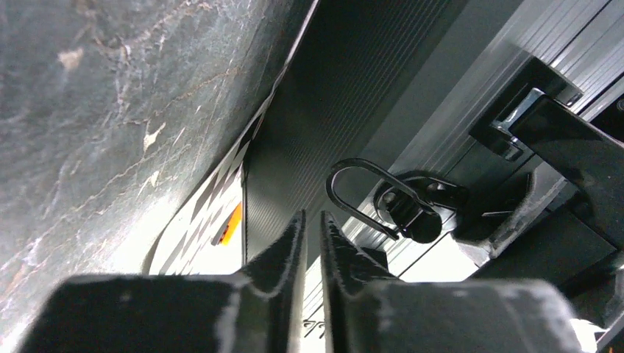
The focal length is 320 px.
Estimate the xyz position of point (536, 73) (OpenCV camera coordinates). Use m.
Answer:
(0.082, -0.039, 0.118)

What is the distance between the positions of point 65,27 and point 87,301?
0.127ft

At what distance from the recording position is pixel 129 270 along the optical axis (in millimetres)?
145

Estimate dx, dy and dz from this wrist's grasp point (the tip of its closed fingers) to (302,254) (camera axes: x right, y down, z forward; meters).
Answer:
(-0.002, 0.004, -0.058)

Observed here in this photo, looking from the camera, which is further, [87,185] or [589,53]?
[589,53]

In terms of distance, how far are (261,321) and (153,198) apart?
0.106 m

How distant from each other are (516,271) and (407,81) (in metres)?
0.091

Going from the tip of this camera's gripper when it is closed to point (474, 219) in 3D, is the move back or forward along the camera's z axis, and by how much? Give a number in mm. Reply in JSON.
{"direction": "forward", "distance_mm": 26}

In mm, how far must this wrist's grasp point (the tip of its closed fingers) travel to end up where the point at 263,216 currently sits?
117

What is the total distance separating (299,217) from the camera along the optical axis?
130 mm

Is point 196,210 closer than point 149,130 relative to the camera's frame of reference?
No

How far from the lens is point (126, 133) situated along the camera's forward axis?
0.077 metres

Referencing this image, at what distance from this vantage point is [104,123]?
6.6 cm

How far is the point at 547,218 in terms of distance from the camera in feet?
0.405

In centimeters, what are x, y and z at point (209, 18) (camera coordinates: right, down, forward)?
(-3.0, -4.5, 8.9)

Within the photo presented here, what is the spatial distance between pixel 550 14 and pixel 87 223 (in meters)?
0.156

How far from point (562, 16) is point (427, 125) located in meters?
0.056

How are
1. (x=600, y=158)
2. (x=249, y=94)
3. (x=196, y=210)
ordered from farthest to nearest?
1. (x=196, y=210)
2. (x=249, y=94)
3. (x=600, y=158)

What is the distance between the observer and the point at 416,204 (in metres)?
0.141

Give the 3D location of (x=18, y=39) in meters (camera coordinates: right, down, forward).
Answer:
(-0.037, -0.017, 0.040)

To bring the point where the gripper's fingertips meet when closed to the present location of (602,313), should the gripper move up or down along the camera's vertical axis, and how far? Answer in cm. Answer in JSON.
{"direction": "down", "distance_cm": 2.7}

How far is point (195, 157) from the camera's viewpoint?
15.4cm

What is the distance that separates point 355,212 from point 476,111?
0.216ft

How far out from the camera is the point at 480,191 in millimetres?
163

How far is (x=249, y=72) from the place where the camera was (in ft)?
0.569

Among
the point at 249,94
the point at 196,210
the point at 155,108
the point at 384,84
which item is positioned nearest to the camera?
the point at 155,108

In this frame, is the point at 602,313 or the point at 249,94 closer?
the point at 602,313
